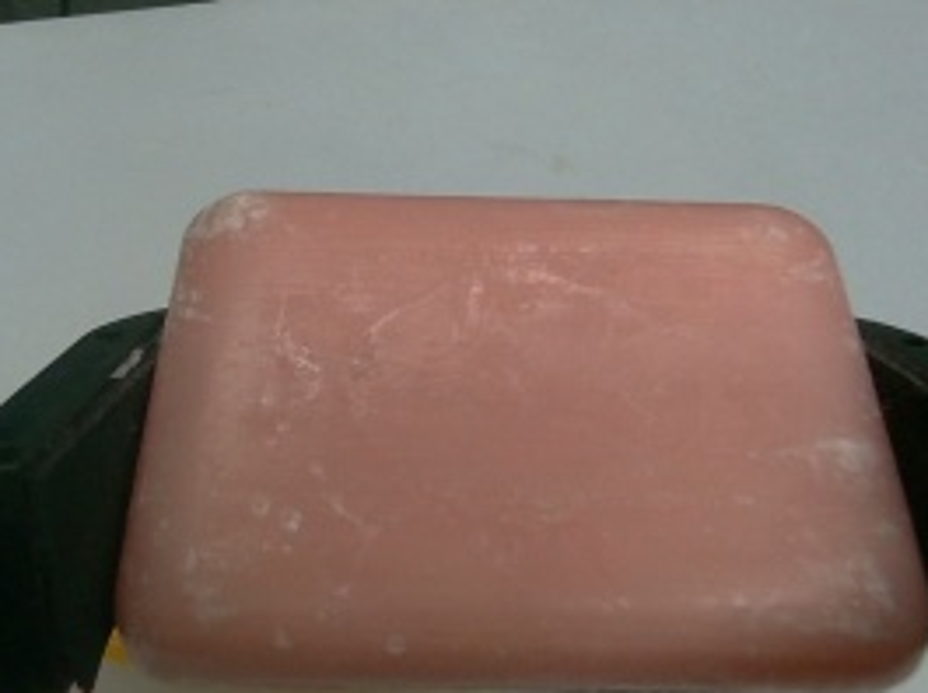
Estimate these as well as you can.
Width of the pink soap bar please. Report lengths in inches. Digits only. -> 2.0
Looking at this picture, how long is the pink soap bar, in inches? Digits only. -> 2.9
Depth to the pink soap bar, please. Report lengths in inches. Digits only. -> 2.8
